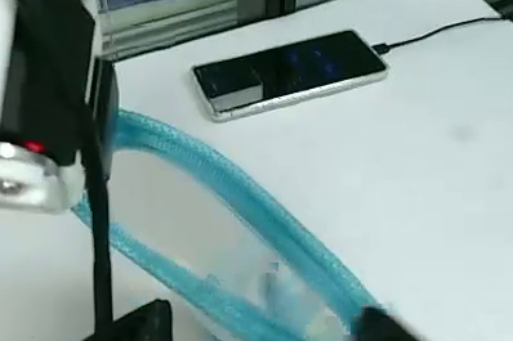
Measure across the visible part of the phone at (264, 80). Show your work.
Physical span ≈ 17.4 cm
Edge pixels: (203, 95), (377, 53)
Span in pixels = √((377 - 203)² + (95 - 53)²) = 179 px
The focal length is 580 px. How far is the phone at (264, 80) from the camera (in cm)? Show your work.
Depth = focal length · physical span / span in pixels = 580 · 17.4 / 179 = 56.4 cm
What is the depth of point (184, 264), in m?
0.38
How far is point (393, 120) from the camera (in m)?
0.49
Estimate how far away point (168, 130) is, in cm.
19.1
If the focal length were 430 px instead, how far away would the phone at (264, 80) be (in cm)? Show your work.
Depth = focal length · physical span / span in pixels = 430 · 17.4 / 179 = 41.8 cm
